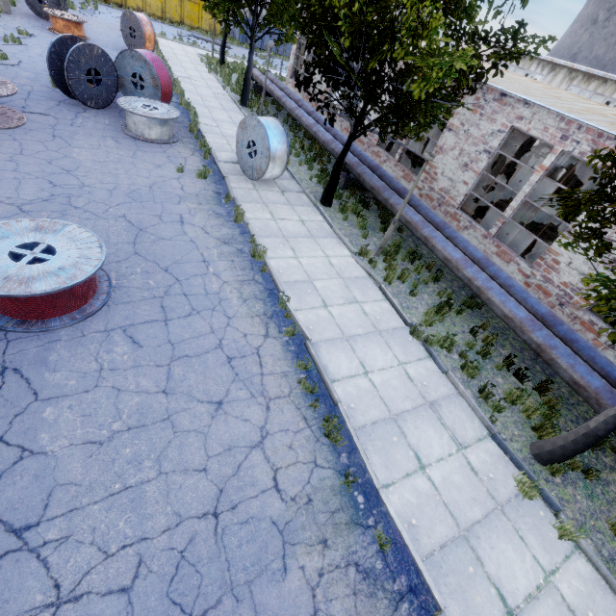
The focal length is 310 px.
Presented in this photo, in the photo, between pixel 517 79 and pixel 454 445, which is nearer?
pixel 454 445

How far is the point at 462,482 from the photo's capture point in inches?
215

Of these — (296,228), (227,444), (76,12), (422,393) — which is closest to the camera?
(227,444)

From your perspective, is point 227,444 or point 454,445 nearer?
point 227,444

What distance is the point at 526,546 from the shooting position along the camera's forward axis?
499 cm

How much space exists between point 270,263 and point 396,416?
490 centimetres

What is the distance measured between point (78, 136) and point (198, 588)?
12.9 m

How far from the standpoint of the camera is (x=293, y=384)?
589cm

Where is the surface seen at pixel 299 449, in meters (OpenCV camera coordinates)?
(-0.13, 2.33, 5.05)

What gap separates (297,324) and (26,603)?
5313 millimetres

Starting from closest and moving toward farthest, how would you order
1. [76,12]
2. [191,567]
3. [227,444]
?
1. [191,567]
2. [227,444]
3. [76,12]

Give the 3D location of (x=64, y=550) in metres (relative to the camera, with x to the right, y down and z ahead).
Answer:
(-2.77, 2.76, 3.51)

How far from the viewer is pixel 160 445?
452 centimetres

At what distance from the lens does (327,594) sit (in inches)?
153

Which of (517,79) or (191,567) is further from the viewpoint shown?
(517,79)

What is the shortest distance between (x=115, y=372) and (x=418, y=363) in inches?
243

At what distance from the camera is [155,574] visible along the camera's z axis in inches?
141

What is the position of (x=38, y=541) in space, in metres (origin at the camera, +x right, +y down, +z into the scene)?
(-3.05, 2.65, 3.50)

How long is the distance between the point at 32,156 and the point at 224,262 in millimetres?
6544

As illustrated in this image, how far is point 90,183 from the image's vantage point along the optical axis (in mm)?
8609

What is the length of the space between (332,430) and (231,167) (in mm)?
10539

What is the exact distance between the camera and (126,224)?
780 cm

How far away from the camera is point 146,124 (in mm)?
11211
